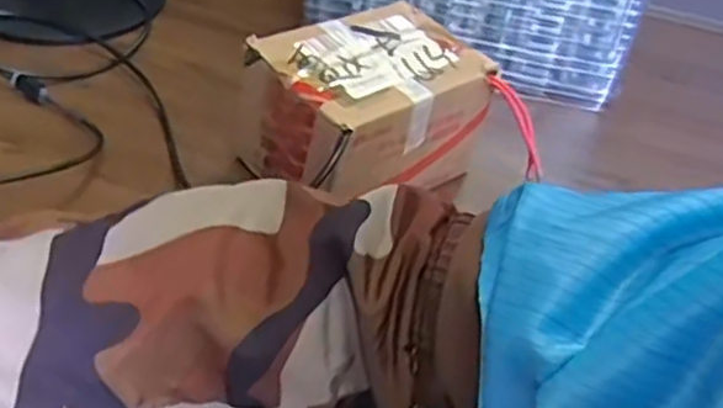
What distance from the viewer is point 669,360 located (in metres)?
0.244

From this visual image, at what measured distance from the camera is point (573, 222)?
28.1cm

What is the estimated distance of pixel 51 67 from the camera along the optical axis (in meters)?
0.603

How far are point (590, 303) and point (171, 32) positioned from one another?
0.518 metres

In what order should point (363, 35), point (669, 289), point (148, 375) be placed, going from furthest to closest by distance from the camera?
point (363, 35)
point (148, 375)
point (669, 289)

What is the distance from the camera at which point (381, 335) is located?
32.2cm

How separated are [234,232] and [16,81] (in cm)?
34.7

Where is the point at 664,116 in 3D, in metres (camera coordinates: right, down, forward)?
(0.254, -0.074, 0.675)

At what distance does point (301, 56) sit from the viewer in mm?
502

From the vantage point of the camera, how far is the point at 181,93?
0.607 metres

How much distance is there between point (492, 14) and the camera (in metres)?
0.659

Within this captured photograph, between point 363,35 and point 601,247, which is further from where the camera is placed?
point 363,35

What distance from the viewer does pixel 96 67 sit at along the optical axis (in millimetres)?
612

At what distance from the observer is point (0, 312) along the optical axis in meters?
0.292

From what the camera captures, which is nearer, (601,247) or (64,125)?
(601,247)

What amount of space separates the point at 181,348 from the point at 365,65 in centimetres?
25.6

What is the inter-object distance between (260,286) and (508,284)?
9.9 cm

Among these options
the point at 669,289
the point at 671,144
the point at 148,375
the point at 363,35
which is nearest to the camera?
the point at 669,289

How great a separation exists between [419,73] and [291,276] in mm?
238

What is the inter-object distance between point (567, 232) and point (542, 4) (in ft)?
1.343

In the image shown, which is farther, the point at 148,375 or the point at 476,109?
the point at 476,109

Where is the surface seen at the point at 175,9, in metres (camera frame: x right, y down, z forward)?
(-0.170, -0.178, 0.715)

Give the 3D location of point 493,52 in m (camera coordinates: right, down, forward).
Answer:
(0.112, -0.129, 0.676)
